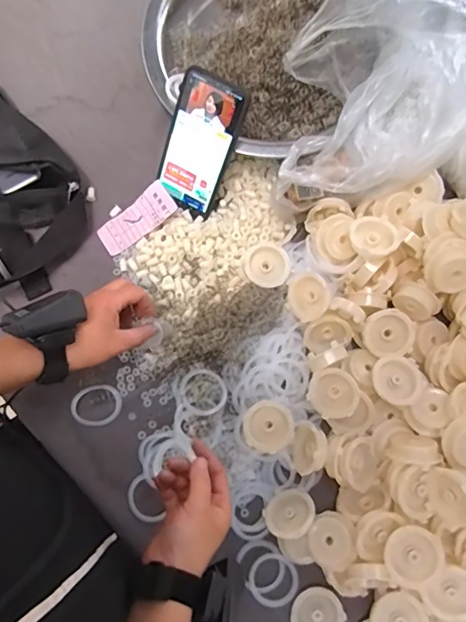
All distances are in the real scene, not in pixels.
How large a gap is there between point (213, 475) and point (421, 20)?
1.714 feet

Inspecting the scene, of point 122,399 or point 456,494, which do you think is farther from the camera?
point 122,399

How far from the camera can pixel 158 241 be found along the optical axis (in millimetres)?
585

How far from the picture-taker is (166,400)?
565 mm

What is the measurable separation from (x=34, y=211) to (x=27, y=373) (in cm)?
24.4

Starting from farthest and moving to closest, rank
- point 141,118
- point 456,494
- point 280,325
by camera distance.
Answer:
point 141,118
point 280,325
point 456,494

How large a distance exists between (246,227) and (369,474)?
0.313 meters

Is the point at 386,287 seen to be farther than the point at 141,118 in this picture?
No

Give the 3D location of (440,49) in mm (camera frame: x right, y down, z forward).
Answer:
(216, -272, 495)

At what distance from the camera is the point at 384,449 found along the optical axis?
1.656ft

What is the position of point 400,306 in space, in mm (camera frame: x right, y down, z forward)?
(189, -5, 540)

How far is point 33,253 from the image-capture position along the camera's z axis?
55.2 centimetres

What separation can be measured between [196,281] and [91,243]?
5.62 inches

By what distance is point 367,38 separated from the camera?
0.522 metres

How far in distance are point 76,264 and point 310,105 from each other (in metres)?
0.349

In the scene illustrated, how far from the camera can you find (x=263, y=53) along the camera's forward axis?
60.5 cm

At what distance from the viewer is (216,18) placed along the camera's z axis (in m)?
0.630

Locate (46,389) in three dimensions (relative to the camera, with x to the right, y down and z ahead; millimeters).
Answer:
(-220, 92, 566)

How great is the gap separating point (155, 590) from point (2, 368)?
0.220m

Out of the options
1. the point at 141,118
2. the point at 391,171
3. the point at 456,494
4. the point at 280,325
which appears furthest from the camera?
the point at 141,118

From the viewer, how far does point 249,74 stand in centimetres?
60.3

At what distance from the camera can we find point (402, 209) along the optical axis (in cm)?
54.9
